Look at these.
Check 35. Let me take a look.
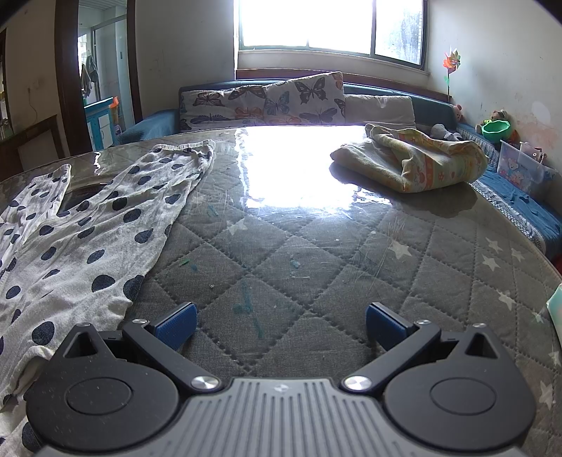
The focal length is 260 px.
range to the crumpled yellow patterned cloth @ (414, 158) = 29.0 cm
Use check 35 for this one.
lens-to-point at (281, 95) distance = 156.0 cm
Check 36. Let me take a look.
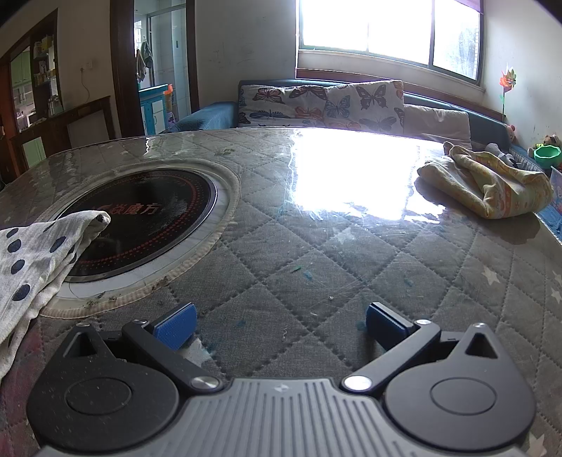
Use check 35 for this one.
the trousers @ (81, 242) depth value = 20.4 cm
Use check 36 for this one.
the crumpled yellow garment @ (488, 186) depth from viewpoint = 25.9 cm
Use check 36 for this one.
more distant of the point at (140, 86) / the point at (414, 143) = the point at (140, 86)
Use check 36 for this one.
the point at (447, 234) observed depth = 22.7 cm
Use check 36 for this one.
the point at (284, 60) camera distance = 160.4 cm
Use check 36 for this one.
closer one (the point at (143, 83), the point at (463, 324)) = the point at (463, 324)
